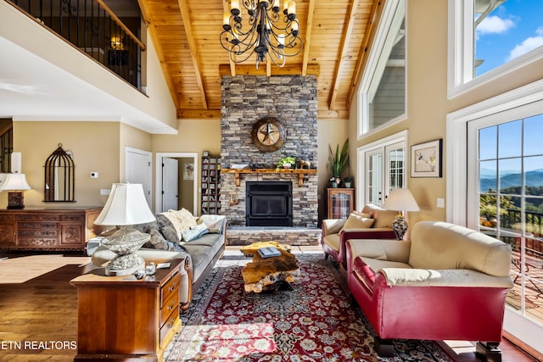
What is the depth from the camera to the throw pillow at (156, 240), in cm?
286.5
